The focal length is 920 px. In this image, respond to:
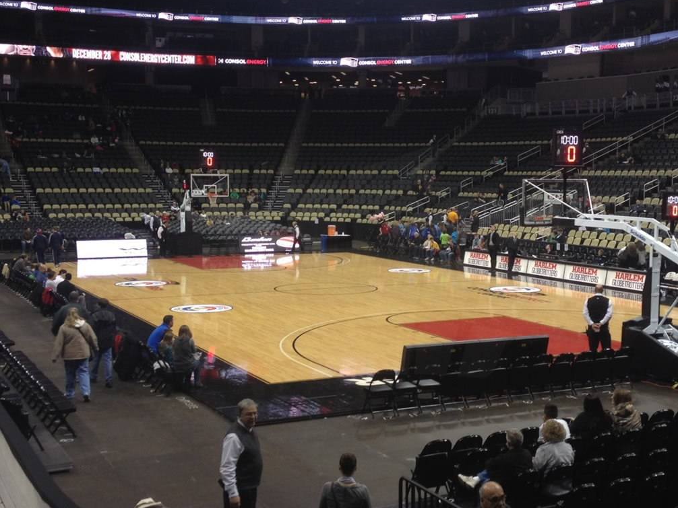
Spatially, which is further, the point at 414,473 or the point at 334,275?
the point at 334,275

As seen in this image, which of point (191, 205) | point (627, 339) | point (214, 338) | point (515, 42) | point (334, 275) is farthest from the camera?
point (515, 42)

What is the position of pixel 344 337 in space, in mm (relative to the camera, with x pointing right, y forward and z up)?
(121, 18457, -1683)

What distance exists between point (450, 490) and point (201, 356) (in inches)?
279

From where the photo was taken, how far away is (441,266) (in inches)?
1258

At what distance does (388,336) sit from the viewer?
18550 mm

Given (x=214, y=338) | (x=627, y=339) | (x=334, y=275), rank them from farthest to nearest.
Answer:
1. (x=334, y=275)
2. (x=214, y=338)
3. (x=627, y=339)

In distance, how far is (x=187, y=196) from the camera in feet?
122

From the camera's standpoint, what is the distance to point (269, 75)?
58.2 metres

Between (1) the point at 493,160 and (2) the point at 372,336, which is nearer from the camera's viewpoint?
(2) the point at 372,336

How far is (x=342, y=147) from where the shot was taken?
50.5 m

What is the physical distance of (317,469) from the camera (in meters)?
10.1

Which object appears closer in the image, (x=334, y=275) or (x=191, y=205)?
(x=334, y=275)

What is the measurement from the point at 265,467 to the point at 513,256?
19951 millimetres

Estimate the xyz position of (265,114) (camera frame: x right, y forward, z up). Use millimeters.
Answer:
(-4267, 54200, 8184)

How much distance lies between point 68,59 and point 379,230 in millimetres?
24217

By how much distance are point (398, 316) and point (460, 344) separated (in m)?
7.22

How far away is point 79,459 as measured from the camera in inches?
411

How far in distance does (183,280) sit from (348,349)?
11312mm

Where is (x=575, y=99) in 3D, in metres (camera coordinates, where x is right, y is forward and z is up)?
(12.95, 49.59, 8.48)

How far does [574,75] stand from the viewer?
50415 millimetres

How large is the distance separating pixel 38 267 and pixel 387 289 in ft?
30.3

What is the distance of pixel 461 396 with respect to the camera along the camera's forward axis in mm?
13581
